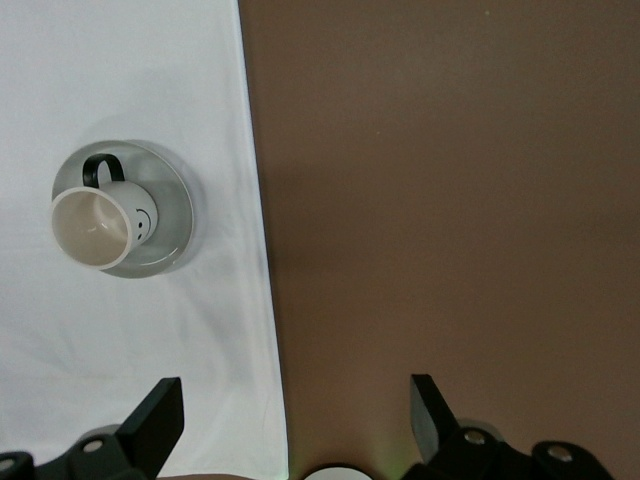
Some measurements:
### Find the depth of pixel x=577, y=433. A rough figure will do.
23 inches

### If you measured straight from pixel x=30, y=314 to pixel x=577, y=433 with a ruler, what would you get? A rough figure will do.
33 inches

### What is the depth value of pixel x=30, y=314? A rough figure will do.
22 inches

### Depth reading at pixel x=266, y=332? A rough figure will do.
22 inches

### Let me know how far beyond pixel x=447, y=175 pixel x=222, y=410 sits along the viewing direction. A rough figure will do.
5 inches

